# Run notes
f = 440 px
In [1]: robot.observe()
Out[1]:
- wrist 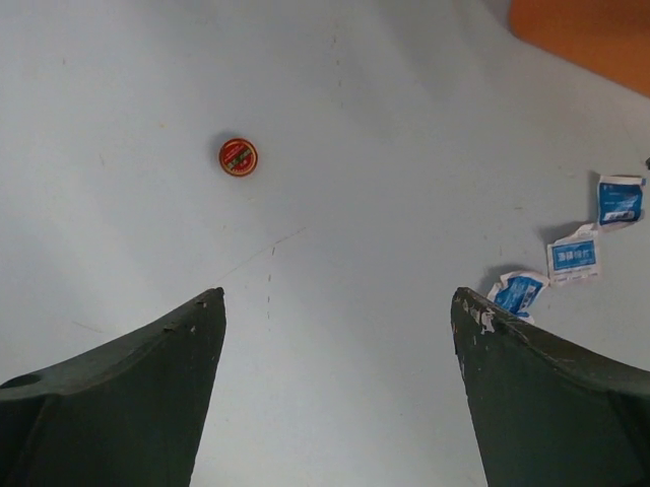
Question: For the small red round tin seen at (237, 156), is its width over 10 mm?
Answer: yes

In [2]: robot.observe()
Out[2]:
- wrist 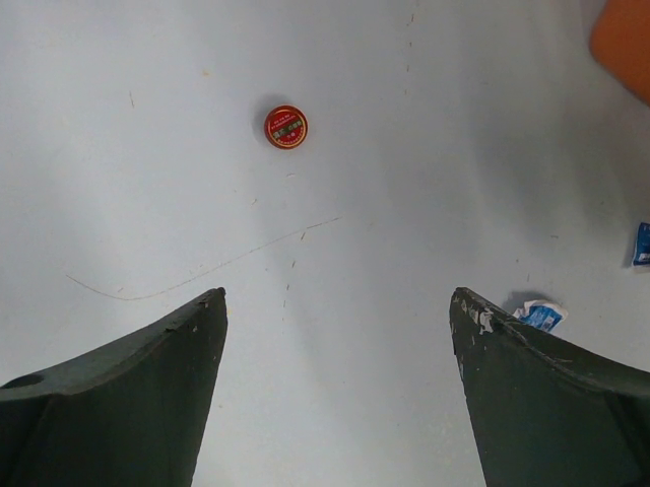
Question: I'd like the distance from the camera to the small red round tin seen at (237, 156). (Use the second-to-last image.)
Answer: About 296 mm.

